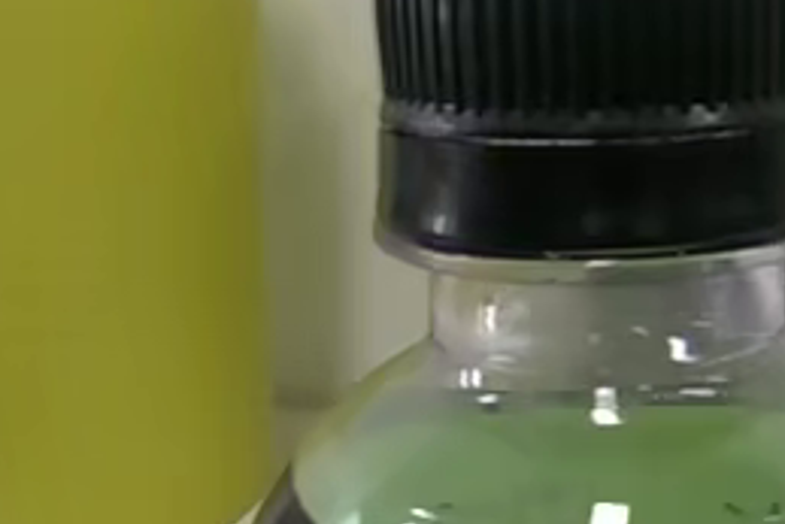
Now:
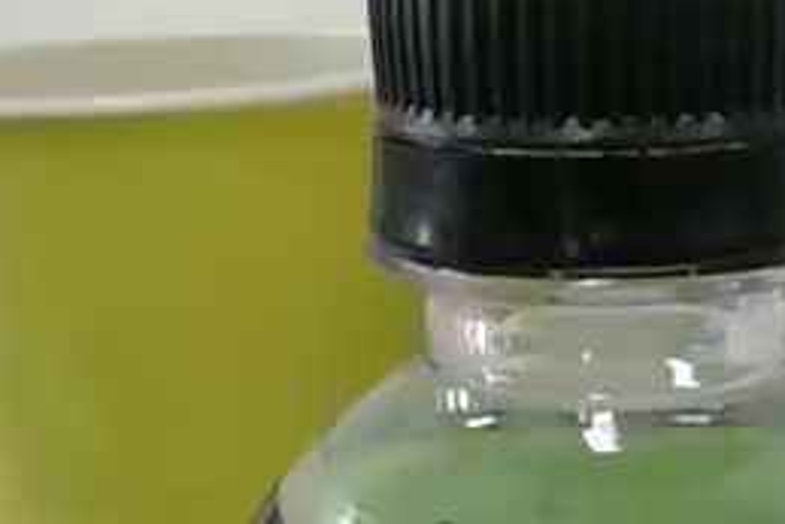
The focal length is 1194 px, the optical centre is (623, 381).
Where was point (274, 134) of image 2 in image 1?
out of view
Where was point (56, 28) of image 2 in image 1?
out of view
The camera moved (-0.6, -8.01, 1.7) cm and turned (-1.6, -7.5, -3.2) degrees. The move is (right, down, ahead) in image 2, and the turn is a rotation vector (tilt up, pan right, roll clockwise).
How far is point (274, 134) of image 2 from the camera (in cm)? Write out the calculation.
In image 1: out of view, so can't triangulate
Depth ≈ 32.4 cm
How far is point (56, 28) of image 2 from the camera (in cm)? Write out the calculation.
In image 1: out of view, so can't triangulate
Depth ≈ 52.9 cm
